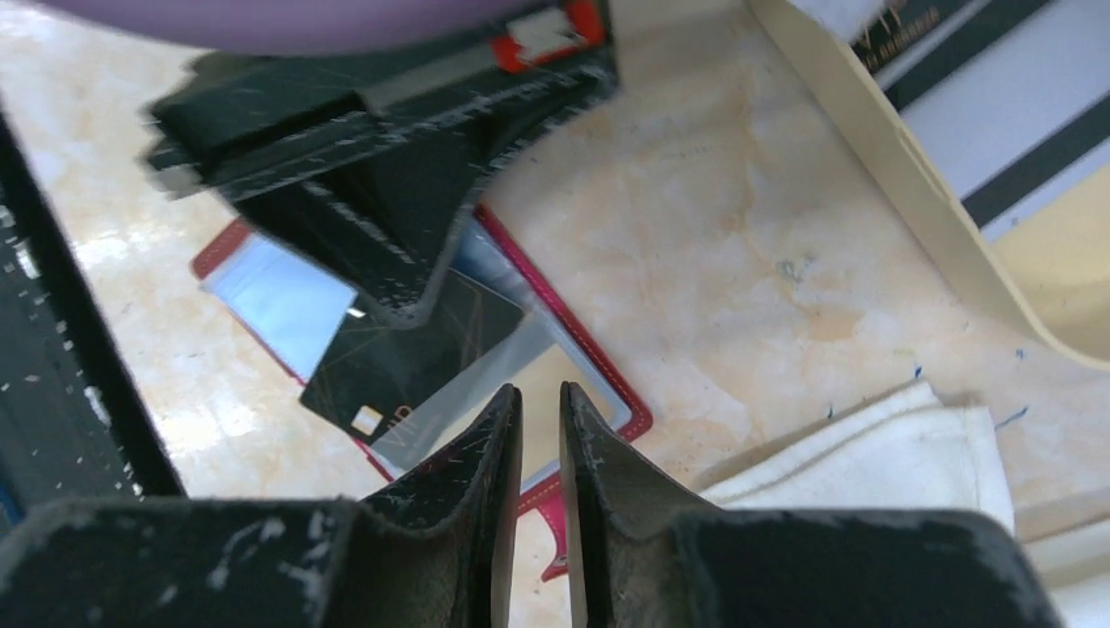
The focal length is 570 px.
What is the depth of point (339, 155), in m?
0.117
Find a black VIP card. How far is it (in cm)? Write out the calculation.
Location: (382, 369)
Edge pixels: (349, 314), (449, 381)
Size in pixels = sqrt((449 - 349)**2 + (381 - 314)**2) = 120 px
Actual size ~ 4.5 cm
Distance from the camera = focal length * actual size / size in pixels = 570 * 4.5 / 120 = 21.4 cm
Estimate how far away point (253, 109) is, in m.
0.108
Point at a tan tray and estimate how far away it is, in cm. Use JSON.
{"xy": [1030, 278], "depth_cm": 19.4}
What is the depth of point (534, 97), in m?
0.113
